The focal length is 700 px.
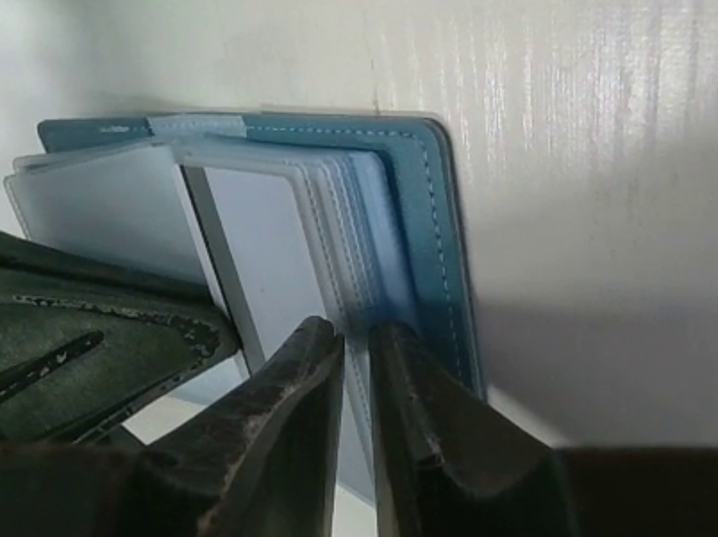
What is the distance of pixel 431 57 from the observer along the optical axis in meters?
0.121

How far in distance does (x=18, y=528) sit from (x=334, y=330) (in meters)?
0.115

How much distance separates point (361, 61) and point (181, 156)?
61 millimetres

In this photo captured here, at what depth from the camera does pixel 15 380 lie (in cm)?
18.8

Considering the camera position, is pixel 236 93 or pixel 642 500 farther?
pixel 236 93

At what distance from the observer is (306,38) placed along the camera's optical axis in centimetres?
14.2

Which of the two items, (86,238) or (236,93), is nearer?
(236,93)

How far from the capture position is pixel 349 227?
0.479 feet

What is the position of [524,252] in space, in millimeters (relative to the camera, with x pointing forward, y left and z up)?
(125, -29, 3)

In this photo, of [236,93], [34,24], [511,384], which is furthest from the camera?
[34,24]

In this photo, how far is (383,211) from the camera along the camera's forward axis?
5.59 inches

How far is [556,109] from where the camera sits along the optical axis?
0.353 ft

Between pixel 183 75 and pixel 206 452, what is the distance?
0.132 m

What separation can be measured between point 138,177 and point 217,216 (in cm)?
3.0

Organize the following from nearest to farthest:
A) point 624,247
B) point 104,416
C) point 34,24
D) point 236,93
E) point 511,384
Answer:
1. point 624,247
2. point 511,384
3. point 236,93
4. point 104,416
5. point 34,24

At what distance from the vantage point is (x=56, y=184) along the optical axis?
208mm

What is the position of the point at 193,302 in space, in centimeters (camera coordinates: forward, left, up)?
(20.2, 4.7, -1.0)

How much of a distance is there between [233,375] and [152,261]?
0.043 meters

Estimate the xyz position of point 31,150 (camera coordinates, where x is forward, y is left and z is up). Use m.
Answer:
(0.294, 0.138, 0.050)

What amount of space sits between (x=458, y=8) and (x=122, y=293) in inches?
4.96

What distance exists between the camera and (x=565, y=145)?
10.9 cm

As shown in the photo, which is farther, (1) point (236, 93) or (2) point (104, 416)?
(2) point (104, 416)

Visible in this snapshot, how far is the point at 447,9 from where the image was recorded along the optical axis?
0.114m
